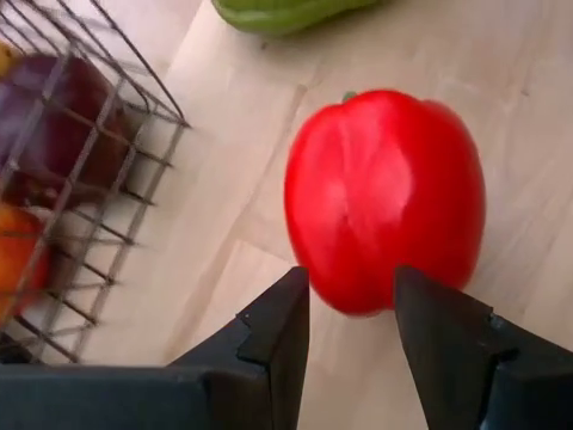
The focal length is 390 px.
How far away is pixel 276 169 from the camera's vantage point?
212 mm

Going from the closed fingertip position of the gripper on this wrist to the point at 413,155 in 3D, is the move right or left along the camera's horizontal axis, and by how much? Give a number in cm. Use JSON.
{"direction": "right", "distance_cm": 2.3}

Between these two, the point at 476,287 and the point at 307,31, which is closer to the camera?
the point at 476,287

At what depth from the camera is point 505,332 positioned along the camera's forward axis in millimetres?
63

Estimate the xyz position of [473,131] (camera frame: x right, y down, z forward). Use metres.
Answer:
(0.090, -0.040, 0.181)

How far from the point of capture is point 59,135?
7.68 inches

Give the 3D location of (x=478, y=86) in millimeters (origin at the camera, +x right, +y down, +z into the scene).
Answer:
(94, -63, 184)

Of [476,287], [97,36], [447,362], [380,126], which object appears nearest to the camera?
[447,362]

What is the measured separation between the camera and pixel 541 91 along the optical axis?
0.569 ft

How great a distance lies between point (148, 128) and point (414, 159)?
0.181 meters

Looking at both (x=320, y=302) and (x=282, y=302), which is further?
(x=320, y=302)

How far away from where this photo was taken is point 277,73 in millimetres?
222

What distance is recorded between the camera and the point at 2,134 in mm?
188

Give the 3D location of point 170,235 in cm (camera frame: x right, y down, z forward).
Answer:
(-6.6, 1.2, 22.7)

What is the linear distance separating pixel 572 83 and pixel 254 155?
0.160 meters

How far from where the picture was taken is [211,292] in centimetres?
21.2

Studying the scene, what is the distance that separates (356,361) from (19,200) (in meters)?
0.187

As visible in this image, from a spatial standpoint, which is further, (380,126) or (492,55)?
(492,55)

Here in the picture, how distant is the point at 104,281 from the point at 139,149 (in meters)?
0.080

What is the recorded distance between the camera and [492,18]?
0.612 feet

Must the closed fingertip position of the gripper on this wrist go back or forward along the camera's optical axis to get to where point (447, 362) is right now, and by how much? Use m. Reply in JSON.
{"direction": "back", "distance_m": 0.039}

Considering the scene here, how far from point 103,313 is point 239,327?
19.5 centimetres

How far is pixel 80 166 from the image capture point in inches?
6.79

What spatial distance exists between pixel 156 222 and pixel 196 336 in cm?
7.0

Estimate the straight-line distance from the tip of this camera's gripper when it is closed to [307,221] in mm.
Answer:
31

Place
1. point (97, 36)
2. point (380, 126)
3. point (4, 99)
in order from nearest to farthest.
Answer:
1. point (380, 126)
2. point (4, 99)
3. point (97, 36)

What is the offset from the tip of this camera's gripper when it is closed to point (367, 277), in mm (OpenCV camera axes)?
(9, 0, 16)
